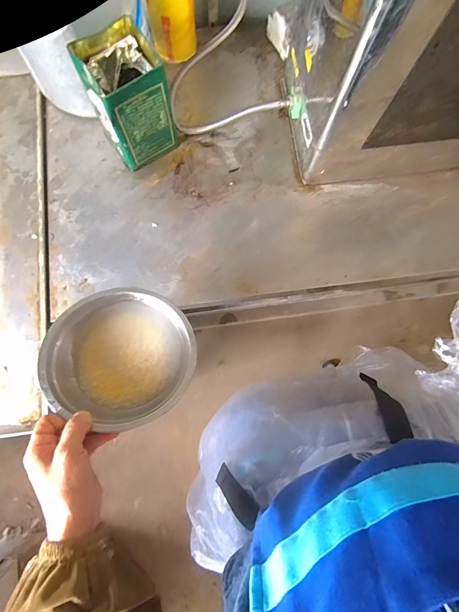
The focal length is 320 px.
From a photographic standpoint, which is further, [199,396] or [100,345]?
[199,396]

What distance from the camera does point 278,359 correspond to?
130.5cm

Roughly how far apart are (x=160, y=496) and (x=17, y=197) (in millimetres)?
1140

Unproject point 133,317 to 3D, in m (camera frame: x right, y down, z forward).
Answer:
(-0.133, 0.016, 0.448)

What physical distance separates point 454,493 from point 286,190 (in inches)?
21.04

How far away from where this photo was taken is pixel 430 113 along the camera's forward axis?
0.677 metres

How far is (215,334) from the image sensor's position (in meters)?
1.344

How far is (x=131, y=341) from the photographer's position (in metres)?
0.446

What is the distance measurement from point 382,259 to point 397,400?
0.260m

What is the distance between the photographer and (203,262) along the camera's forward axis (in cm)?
58.6

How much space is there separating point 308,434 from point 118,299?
314mm

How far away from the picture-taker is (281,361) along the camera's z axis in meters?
1.303

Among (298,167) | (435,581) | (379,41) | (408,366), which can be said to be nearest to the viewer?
(435,581)

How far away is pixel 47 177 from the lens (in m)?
0.609

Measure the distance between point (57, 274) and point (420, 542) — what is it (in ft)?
1.974

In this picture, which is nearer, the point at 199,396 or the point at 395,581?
the point at 395,581

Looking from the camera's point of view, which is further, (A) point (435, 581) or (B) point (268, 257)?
(B) point (268, 257)

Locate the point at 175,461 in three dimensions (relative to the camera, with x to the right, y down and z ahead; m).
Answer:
(-0.213, 0.619, 1.290)

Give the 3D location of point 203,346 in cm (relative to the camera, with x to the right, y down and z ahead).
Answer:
(-10.9, 17.0, 135.3)

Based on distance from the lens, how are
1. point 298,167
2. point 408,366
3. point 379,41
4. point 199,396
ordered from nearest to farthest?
point 379,41 < point 408,366 < point 298,167 < point 199,396

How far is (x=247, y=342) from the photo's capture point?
1.328m

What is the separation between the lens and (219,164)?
627mm

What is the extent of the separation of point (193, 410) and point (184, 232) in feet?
3.100
